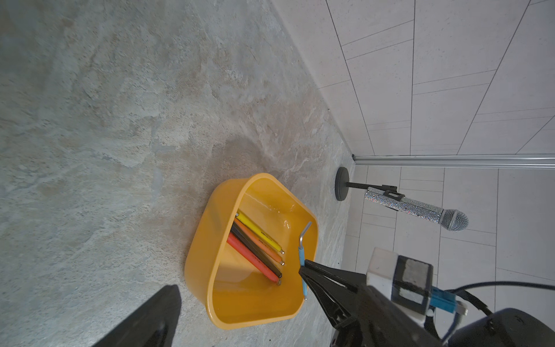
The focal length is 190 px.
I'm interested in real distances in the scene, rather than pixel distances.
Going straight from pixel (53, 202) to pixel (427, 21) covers 517 mm.
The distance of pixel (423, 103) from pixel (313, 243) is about 434 mm.
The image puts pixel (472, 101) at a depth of 442 mm.
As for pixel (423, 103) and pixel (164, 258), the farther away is pixel (423, 103).
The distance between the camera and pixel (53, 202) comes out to 138 mm.
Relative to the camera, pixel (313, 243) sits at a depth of 370 mm.
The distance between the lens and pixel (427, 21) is 315 mm.
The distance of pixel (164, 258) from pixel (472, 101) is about 670 mm.
